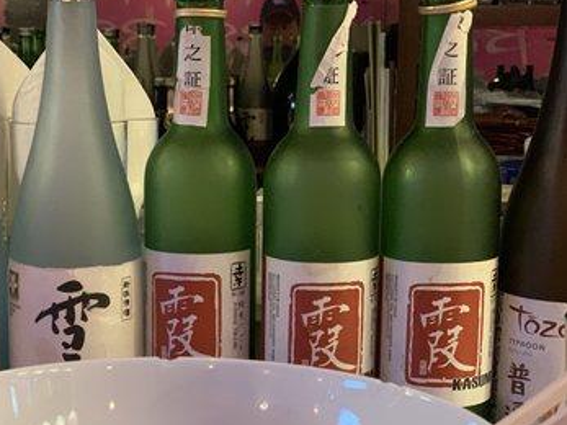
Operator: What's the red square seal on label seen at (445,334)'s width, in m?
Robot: 0.04 m
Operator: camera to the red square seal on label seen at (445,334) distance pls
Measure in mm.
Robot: 1050 mm
